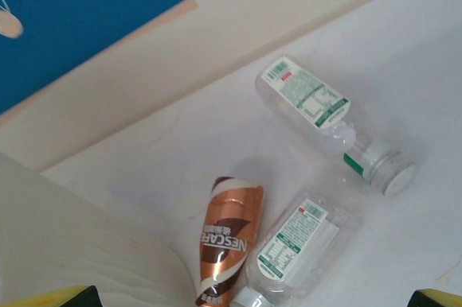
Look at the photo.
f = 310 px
Q: Suppose the green-and-white label @ (319, 103) and the brown Nescafe bottle @ (232, 215) swapped spots. In the image, which side of the green-and-white label @ (319, 103) would the brown Nescafe bottle @ (232, 215) then be on: right or left?
A: right
Q: To pass between the green-and-white label @ (319, 103) and the brown Nescafe bottle @ (232, 215) without going around either, which side of the brown Nescafe bottle @ (232, 215) should the fingers skim past, right or left?
A: right
